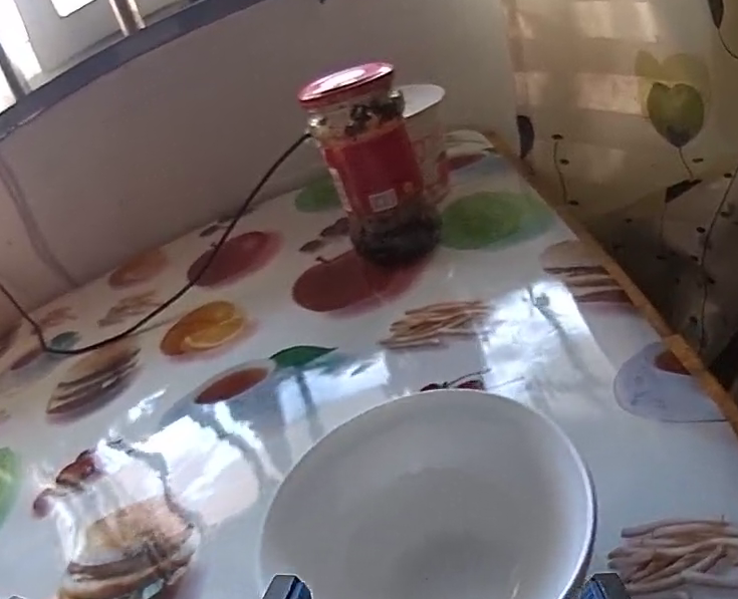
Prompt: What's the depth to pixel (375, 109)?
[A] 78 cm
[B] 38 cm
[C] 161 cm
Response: [B]

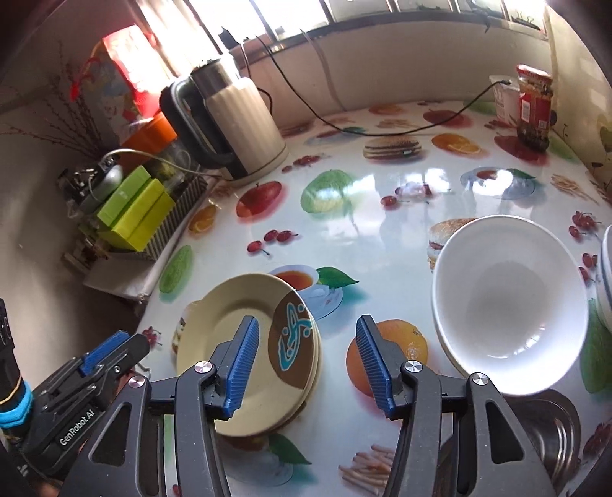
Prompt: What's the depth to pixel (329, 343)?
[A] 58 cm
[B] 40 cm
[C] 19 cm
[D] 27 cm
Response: [C]

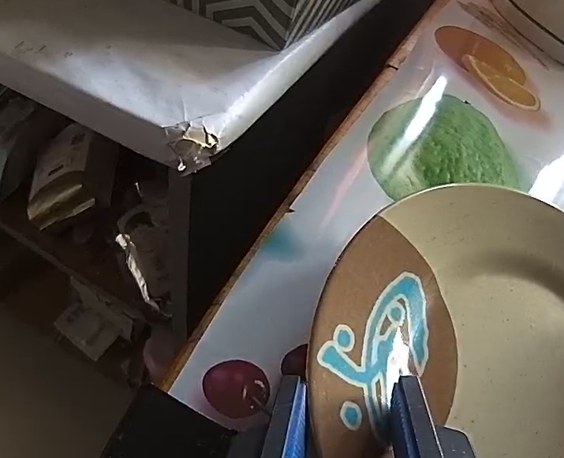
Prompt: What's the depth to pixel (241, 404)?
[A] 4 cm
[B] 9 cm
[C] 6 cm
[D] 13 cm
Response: [D]

